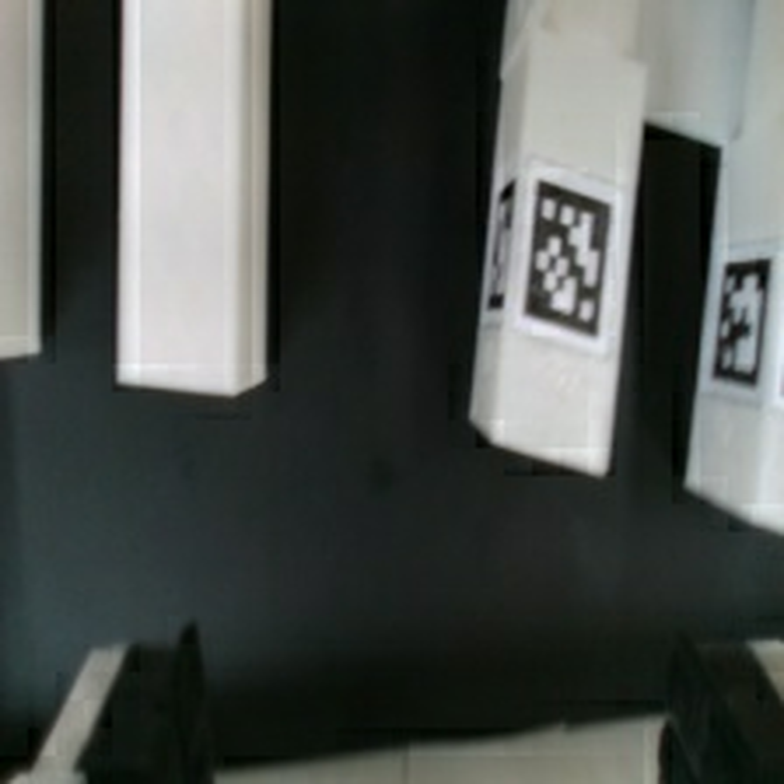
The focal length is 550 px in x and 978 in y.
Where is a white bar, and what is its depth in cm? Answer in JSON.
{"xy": [194, 187], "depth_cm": 14.1}
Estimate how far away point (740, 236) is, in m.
0.16
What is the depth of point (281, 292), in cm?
17.2
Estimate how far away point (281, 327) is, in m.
0.17
